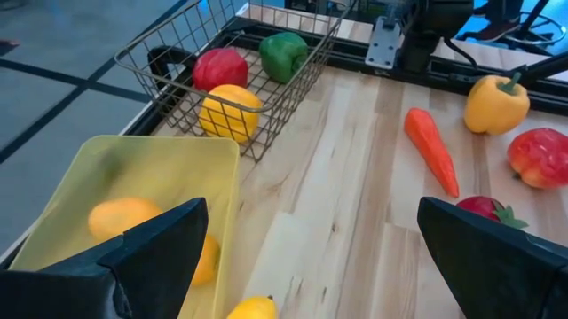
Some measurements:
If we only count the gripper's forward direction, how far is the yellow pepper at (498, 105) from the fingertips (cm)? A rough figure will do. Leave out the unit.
31
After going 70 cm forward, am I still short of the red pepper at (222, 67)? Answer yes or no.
No
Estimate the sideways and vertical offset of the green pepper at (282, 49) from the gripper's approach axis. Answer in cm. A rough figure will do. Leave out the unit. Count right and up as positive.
[-2, 7]
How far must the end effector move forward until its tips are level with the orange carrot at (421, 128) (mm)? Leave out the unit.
311
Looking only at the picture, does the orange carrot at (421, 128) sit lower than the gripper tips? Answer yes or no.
No
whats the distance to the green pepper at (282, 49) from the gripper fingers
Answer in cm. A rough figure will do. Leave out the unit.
41
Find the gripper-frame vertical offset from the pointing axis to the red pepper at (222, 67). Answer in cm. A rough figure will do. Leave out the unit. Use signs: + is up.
4
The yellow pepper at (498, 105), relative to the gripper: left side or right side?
right
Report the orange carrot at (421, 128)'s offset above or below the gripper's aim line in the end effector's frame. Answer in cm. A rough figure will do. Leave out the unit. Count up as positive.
-4
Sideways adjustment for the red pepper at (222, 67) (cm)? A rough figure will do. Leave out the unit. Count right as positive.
-11
